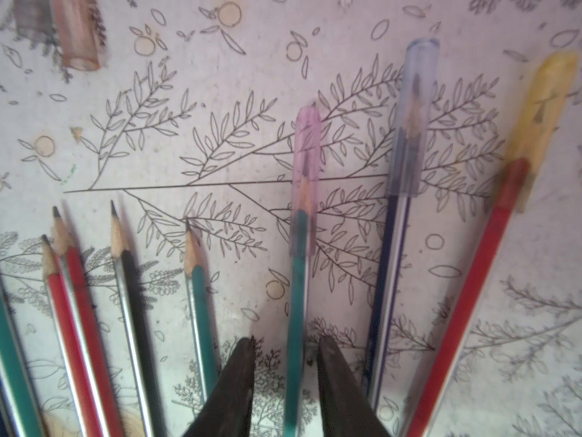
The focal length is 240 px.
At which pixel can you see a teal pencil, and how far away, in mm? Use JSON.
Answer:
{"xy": [296, 302], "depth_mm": 95}

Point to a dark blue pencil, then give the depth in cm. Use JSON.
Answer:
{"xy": [387, 283], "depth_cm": 9.3}

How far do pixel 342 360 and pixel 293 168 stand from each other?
0.063 meters

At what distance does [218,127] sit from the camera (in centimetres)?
9.2

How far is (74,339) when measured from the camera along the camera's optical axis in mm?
100

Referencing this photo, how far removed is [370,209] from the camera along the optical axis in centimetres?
9.3

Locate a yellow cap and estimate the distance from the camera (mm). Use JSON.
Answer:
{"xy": [543, 114], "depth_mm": 84}

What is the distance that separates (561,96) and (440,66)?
0.040 metres

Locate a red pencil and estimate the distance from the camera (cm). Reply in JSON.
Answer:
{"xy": [462, 302], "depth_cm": 9.3}

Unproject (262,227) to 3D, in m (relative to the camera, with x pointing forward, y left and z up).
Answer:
(0.096, 0.011, -0.003)

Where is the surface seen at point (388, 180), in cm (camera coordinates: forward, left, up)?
(9.0, -3.5, 1.3)

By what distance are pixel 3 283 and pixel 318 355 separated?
139mm

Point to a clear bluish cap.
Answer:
(417, 114)

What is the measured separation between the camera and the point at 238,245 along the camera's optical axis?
9.7 centimetres

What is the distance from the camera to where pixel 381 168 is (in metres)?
0.091

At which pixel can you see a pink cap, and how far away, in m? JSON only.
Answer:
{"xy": [306, 150], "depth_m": 0.091}

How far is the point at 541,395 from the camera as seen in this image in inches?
3.84

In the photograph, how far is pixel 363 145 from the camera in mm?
91

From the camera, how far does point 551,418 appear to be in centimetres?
9.8

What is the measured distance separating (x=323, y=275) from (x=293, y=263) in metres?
0.013
